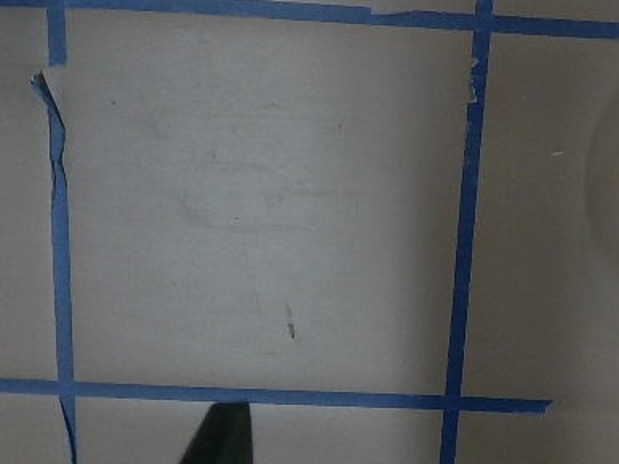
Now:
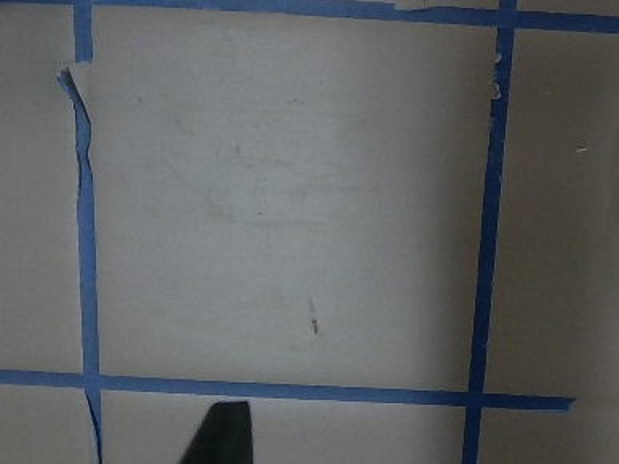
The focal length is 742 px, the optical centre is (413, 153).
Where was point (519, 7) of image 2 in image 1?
[494, 11]
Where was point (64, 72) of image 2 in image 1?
[38, 76]
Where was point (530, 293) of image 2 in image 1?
[506, 296]
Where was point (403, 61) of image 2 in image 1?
[380, 65]
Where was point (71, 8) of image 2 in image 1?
[44, 11]
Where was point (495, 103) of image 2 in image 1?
[471, 107]
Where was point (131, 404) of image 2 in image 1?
[106, 410]
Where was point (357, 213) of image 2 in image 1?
[334, 217]
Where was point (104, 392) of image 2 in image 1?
[79, 399]
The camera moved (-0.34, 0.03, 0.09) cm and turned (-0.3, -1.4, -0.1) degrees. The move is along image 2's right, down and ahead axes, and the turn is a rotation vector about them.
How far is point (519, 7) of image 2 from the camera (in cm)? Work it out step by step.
Match in image 1: (494, 11)
Lens distortion: small
Corrected for the turn = (494, 11) rotated by (0.3, 1.4, 0.1) degrees = (513, 7)
Disparity in x = 513 - 519 = -6 px, too small to triangulate
Estimated depth ≈ 42.0 cm
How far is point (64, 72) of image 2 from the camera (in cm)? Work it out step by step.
Match in image 1: (38, 76)
Lens distortion: small
Corrected for the turn = (38, 76) rotated by (0.3, 1.4, 0.1) degrees = (60, 72)
Disparity in x = 60 - 64 = -4 px, too small to triangulate
Estimated depth ≈ 42.4 cm
